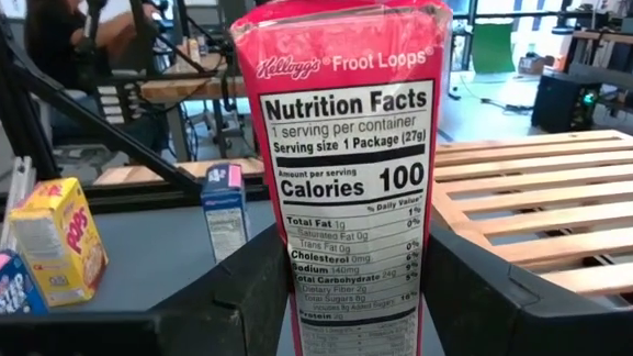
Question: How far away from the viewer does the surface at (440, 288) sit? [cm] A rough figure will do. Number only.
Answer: 9

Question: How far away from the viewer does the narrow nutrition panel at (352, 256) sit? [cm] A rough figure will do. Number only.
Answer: 9

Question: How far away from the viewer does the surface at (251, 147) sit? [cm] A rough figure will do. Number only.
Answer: 261

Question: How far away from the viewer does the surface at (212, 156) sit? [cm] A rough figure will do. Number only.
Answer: 251

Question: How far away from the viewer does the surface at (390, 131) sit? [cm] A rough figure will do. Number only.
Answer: 8

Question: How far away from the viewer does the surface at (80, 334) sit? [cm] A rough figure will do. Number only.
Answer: 4

